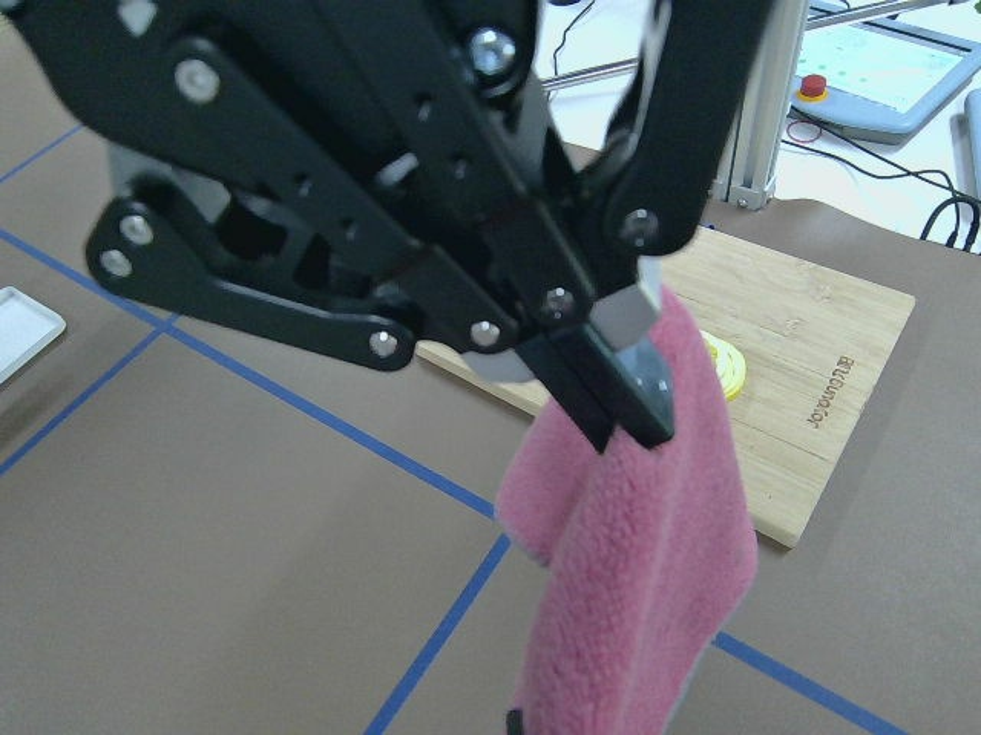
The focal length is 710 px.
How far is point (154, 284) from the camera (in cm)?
12.5
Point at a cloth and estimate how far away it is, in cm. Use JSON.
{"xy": [641, 535], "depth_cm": 15.1}
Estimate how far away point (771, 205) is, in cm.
65.7
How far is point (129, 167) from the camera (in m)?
0.12
